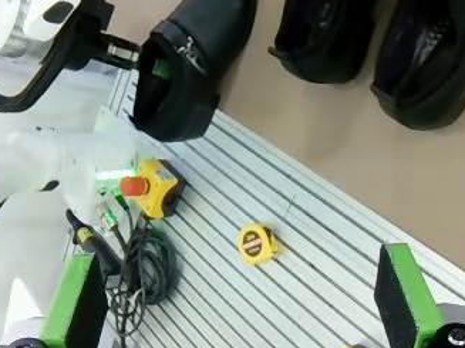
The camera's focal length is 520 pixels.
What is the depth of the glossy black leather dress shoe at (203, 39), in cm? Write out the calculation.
Actual span: about 10.1 cm
Edges: (163, 21), (238, 55)
Span in pixels = sqrt((238 - 163)^2 + (55 - 21)^2) = 82 px
Depth = focal length * actual span / span in pixels = 520 * 10.1 / 82 = 64.0 cm
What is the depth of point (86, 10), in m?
0.524
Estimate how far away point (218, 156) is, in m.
0.856
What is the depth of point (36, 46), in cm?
51.0
